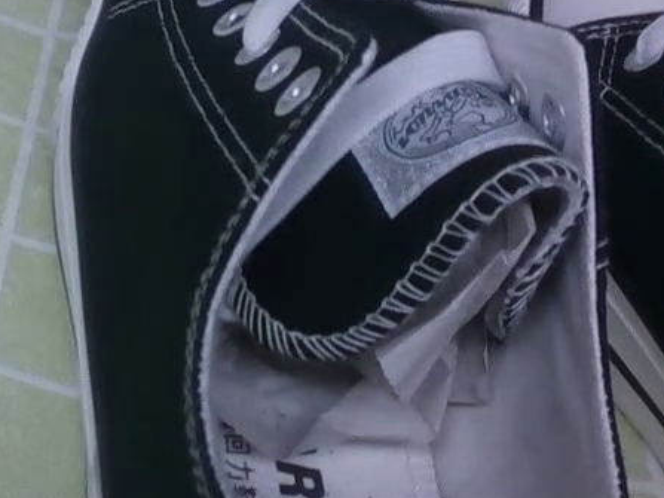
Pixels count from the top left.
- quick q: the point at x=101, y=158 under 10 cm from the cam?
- no
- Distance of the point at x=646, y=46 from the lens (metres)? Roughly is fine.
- 0.31 m
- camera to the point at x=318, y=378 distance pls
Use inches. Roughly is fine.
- 9 in
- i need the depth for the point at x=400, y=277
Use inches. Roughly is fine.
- 8 in
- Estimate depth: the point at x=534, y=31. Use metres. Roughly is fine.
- 0.23 m
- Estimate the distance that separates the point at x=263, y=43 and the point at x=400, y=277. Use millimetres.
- 61 mm
